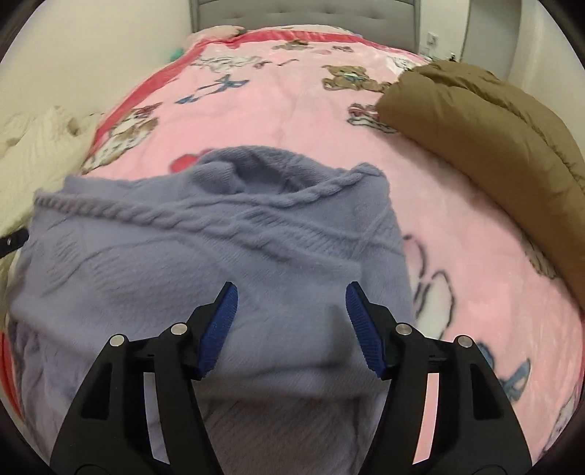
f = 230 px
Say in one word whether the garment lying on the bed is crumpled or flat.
Crumpled

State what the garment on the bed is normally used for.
It is worn on the body as clothing.

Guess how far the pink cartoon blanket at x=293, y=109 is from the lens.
36.5 cm or so.

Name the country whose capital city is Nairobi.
Nairobi is the capital of Kenya.

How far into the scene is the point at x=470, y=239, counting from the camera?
Depth: 20.9 cm.

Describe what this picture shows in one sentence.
A rumpled bluish-purple garment lies on a pink patterned bed cover, with a brown cushion-like item to the right and dark gripper fingers at the bottom.

